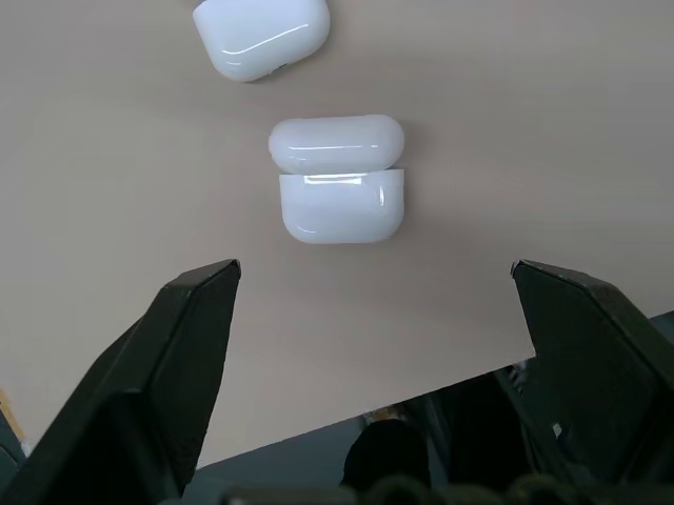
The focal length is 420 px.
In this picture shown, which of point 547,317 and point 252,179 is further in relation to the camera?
point 252,179

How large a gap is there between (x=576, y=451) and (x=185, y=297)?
7.2cm

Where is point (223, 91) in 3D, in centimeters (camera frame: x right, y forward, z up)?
(-4.4, 16.1, 6.3)

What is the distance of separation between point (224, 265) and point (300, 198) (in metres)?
0.066

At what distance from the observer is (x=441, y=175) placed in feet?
0.516

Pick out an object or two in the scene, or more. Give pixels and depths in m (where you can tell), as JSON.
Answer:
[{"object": "worktop", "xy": [126, 158]}, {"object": "open white case", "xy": [340, 178], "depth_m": 0.148}]

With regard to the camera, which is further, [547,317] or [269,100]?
[269,100]

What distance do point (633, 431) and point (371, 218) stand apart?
0.103 metres

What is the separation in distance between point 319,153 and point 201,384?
0.092m

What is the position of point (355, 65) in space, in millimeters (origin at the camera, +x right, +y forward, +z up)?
(7, 154, 70)

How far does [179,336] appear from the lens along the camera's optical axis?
65mm

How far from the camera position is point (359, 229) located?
0.501 feet

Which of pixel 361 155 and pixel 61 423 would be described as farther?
pixel 361 155

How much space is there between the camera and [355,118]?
14.5 centimetres

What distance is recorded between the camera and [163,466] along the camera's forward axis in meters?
0.063

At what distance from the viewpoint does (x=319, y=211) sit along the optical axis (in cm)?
15.2

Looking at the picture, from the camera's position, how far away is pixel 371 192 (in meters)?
0.148

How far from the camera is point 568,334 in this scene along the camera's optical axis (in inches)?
3.04
